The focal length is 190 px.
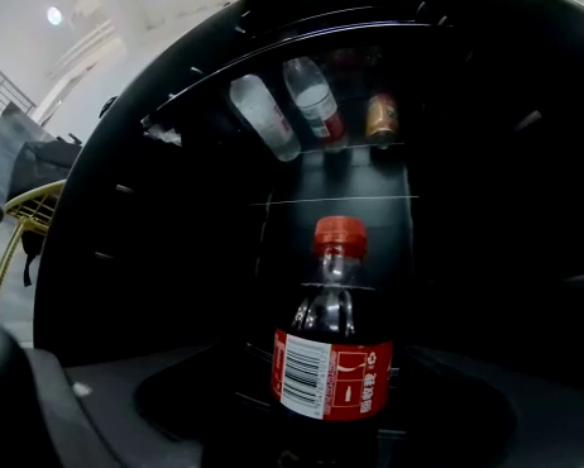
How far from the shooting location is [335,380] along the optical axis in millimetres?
57

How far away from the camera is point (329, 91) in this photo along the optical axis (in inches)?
10.83

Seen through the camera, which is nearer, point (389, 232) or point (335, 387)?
point (335, 387)

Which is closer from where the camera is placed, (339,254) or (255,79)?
(339,254)

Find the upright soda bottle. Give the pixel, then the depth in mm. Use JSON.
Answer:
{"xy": [330, 364], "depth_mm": 59}

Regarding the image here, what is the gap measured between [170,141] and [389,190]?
1.077 ft

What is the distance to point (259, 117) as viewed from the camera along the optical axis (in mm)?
328

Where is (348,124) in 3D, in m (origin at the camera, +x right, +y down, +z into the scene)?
(0.102, -0.212, 0.334)

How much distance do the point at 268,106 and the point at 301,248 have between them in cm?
26.0

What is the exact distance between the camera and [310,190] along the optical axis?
1.205ft

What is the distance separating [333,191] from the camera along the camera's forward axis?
34.6 cm

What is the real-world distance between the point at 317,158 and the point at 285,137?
0.258 ft

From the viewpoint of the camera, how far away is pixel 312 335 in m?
0.080

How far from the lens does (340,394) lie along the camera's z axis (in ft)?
0.179

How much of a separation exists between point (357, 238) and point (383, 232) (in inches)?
8.67

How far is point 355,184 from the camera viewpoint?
330 mm

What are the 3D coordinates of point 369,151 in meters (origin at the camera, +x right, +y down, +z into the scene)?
(0.145, -0.162, 0.336)

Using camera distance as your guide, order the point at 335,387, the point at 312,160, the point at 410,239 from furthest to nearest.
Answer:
the point at 312,160, the point at 410,239, the point at 335,387
